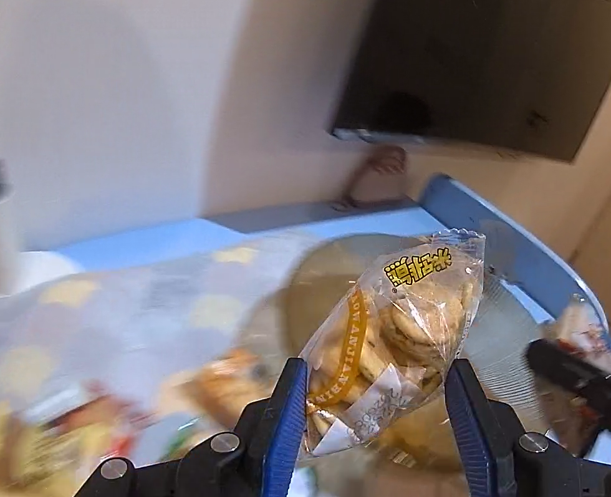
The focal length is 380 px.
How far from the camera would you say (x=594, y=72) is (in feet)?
2.093

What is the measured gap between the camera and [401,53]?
0.380m

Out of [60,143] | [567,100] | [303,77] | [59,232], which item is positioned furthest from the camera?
[567,100]

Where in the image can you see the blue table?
(133,247)

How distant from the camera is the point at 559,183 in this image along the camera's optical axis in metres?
1.117

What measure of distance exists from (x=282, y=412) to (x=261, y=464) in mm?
21

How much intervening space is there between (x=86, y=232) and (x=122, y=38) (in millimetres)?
223

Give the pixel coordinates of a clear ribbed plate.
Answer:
(500,322)

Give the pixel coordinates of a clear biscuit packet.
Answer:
[401, 328]

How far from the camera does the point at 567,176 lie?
1.112 meters

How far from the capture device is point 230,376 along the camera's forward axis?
0.900 feet

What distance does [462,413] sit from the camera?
92 mm

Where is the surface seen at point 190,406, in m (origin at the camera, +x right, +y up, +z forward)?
(-0.094, -0.121, 0.276)

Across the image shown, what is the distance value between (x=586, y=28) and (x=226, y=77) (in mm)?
691

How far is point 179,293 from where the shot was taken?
360 millimetres

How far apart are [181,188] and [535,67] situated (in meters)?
0.591

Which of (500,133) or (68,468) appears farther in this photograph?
(500,133)

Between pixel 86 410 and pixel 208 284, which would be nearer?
pixel 86 410

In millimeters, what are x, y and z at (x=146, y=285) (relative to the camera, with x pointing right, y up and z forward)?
(-155, -34, 350)

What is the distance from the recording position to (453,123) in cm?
50.3
